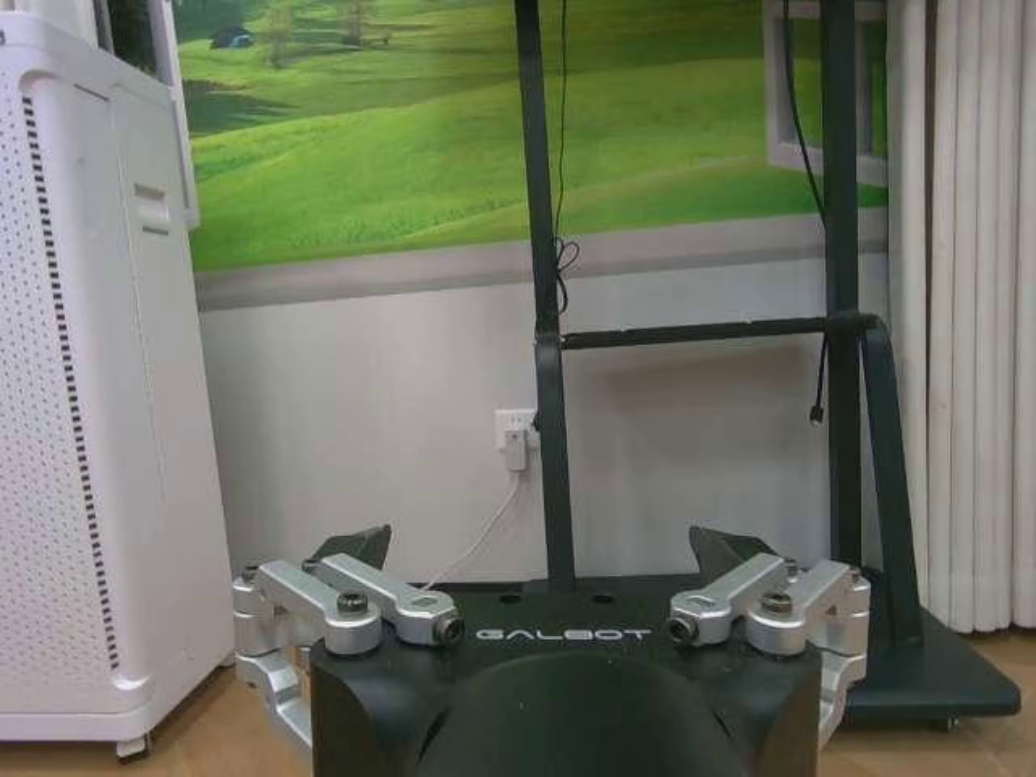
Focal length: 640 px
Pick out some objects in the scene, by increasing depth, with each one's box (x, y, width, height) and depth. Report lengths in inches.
- black metal stand: [515, 0, 505, 719], 35.7 in
- white air purifier: [0, 13, 233, 743], 35.9 in
- white curtain: [890, 0, 146, 631], 41.3 in
- black cable: [554, 0, 27, 314], 49.7 in
- white power plug: [503, 429, 25, 44], 50.9 in
- green landscape picture: [176, 0, 645, 270], 50.9 in
- white wall socket: [495, 410, 44, 42], 52.0 in

